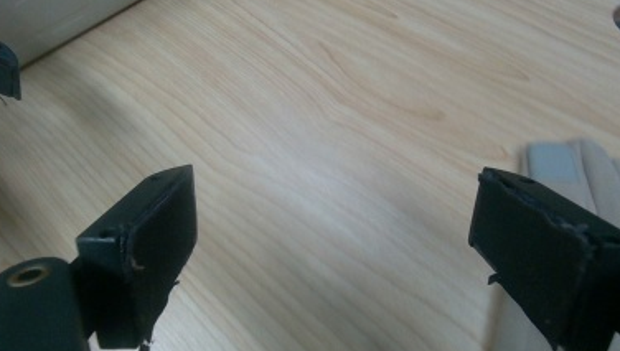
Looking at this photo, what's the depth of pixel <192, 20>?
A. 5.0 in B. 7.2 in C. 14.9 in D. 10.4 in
D
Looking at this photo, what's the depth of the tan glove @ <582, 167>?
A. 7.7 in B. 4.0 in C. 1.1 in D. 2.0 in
A
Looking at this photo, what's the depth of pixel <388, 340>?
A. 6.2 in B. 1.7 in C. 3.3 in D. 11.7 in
A
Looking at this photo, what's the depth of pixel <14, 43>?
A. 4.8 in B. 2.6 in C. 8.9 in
C
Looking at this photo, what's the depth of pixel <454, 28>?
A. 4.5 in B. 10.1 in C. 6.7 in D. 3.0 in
B
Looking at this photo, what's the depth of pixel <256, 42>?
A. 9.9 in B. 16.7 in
A
